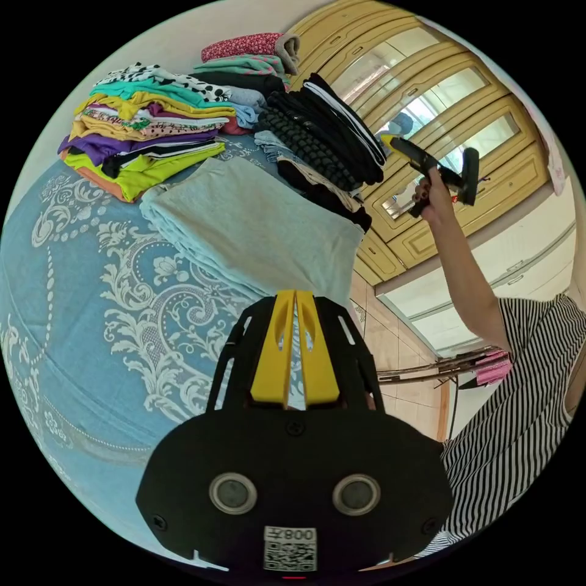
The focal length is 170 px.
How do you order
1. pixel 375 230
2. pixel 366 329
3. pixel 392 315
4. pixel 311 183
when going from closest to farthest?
1. pixel 311 183
2. pixel 375 230
3. pixel 366 329
4. pixel 392 315

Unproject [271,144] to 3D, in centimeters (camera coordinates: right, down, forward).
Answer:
(-9.7, -64.0, 54.5)

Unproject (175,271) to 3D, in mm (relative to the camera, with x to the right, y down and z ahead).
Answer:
(-219, -47, 268)

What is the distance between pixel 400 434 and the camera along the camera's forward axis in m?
0.042

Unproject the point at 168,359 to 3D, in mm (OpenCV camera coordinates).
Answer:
(-199, 97, 216)

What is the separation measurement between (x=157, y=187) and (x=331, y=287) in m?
0.502

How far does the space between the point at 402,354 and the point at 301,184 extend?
7.792 feet

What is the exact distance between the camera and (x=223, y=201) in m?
0.301

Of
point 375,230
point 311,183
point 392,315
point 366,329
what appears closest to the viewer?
point 311,183

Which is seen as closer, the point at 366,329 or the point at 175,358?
the point at 175,358

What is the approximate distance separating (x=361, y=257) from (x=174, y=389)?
1.814 m

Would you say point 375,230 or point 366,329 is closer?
point 375,230

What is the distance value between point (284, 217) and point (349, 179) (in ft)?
1.114

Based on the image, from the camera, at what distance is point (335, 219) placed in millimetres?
495

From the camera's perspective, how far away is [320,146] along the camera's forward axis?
1.511ft

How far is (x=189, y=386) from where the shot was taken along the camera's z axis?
21.9 cm

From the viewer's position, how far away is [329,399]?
0.202 feet

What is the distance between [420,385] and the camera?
214.2 centimetres

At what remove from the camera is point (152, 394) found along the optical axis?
182mm

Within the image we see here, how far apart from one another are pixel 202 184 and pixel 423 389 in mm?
3492

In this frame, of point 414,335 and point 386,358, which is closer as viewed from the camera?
point 386,358

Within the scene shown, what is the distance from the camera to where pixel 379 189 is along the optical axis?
1.099 meters

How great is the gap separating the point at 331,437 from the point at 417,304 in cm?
246.8
